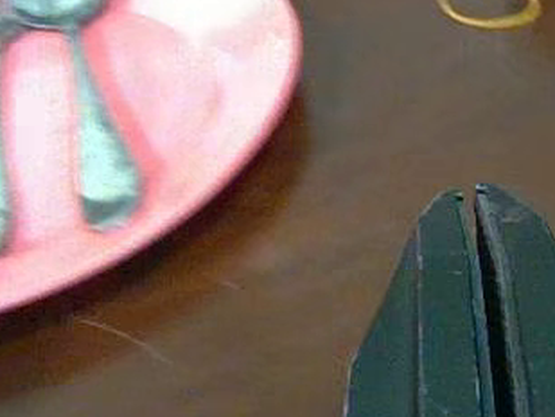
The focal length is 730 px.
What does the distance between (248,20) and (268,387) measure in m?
0.149

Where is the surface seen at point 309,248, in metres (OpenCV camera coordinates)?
(0.010, 0.012, 0.221)

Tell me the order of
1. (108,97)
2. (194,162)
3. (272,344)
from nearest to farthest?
(272,344) → (194,162) → (108,97)

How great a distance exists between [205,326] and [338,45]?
135 millimetres

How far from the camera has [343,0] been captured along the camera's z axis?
0.313 metres

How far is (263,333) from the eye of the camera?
0.205 metres

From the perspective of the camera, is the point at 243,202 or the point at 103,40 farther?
the point at 103,40

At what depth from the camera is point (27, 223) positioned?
0.240 m

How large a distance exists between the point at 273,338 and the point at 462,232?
0.399 feet

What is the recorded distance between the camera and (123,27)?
12.01 inches

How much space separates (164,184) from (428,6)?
0.146m

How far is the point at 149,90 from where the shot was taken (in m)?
0.275

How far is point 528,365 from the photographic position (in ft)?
0.228

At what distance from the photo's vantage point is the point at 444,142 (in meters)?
0.245

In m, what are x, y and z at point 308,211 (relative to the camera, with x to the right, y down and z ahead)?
(0.010, 0.001, 0.231)

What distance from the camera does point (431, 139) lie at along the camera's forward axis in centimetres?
24.7

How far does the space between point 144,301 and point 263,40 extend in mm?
109

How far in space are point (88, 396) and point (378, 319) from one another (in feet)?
0.455

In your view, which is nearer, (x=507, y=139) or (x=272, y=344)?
(x=272, y=344)

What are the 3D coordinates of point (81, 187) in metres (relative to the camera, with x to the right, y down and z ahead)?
(-0.061, -0.007, 0.240)

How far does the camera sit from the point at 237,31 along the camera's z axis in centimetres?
28.2

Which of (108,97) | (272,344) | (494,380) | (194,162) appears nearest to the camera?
(494,380)

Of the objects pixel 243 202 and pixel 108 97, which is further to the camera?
pixel 108 97
